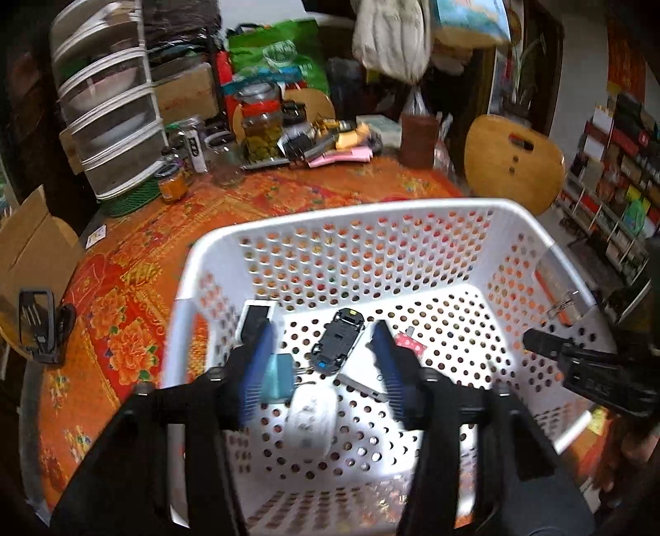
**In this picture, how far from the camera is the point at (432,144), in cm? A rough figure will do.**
approx. 49 cm

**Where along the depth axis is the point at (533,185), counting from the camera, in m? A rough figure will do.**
approx. 0.64 m

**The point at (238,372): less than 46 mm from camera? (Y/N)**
N

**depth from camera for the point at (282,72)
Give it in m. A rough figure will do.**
approx. 0.79 m

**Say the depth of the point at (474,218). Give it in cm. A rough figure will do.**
approx. 22 cm

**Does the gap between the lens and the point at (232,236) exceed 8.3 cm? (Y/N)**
Y

